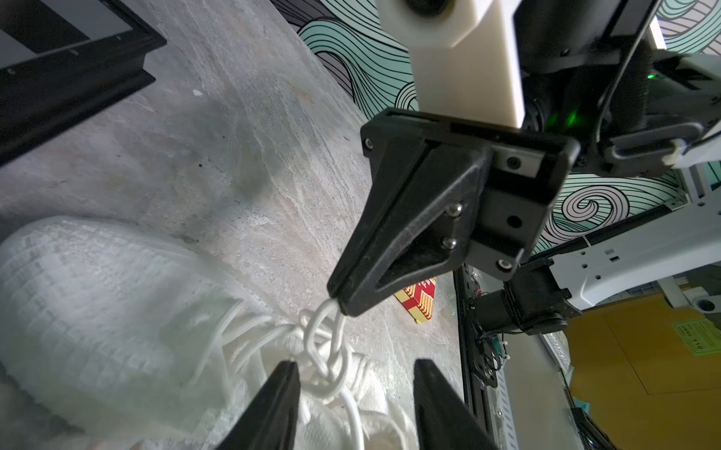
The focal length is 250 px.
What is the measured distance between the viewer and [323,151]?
36.1 cm

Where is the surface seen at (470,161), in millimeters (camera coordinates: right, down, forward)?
(48, -27, 107)

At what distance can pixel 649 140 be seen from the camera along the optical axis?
15.9 centimetres

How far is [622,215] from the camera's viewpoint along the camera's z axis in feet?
2.065

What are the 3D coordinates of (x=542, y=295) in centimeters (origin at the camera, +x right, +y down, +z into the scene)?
(27.0, 9.0, 36.6)

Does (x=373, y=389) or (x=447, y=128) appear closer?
(x=447, y=128)

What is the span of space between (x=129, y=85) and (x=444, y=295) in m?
0.454

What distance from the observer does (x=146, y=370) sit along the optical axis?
107 mm

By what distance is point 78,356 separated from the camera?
10.1cm

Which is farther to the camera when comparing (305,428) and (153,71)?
(153,71)

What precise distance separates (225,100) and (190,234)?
0.517ft

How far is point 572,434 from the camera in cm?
57.8

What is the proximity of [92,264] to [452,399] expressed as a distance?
15.7cm

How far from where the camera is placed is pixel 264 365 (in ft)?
0.419

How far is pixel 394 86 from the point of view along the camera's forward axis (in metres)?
0.559

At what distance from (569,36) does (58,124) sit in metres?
0.293

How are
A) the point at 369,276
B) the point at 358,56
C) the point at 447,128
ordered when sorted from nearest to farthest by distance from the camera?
the point at 369,276 < the point at 447,128 < the point at 358,56
